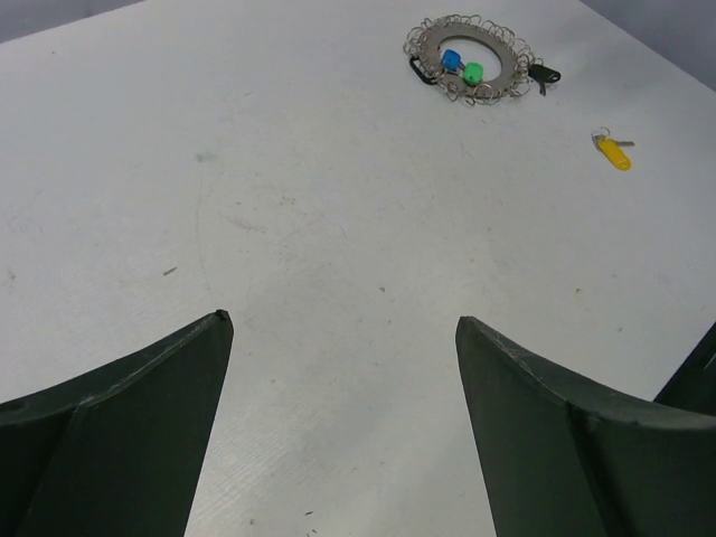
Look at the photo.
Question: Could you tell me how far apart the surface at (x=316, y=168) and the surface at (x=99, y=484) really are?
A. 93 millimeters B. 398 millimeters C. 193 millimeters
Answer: B. 398 millimeters

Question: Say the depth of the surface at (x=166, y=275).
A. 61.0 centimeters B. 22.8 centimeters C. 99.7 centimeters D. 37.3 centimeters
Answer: D. 37.3 centimeters

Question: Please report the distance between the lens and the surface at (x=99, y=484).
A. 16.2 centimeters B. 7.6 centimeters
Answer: B. 7.6 centimeters

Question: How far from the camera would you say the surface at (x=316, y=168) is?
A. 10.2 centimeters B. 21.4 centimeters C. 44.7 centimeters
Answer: C. 44.7 centimeters

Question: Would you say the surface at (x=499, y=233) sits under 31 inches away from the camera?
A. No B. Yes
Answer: B. Yes

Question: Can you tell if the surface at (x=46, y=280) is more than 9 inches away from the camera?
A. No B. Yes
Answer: B. Yes

